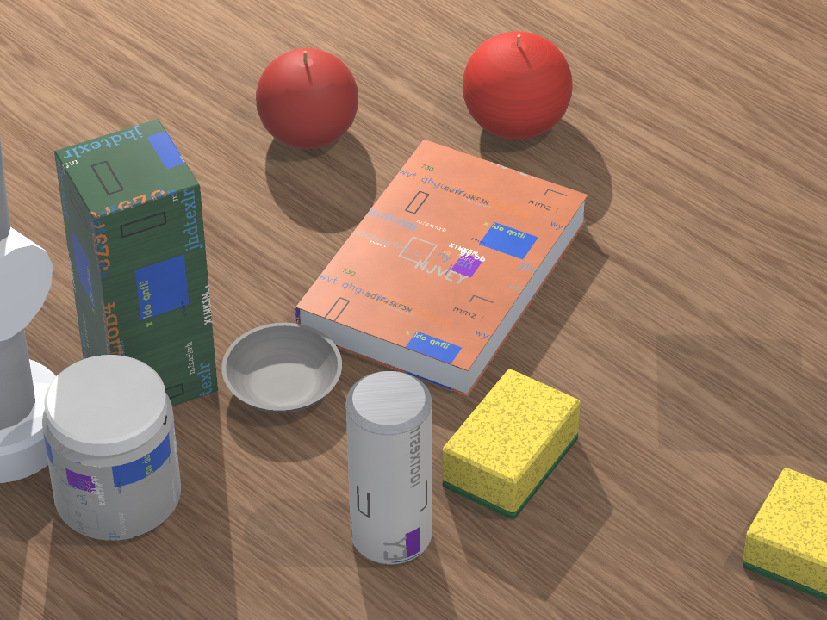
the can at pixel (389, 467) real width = 0.05 metres.
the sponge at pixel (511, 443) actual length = 0.09 metres.
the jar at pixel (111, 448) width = 0.08 metres.
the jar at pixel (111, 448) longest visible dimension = 0.12 metres.
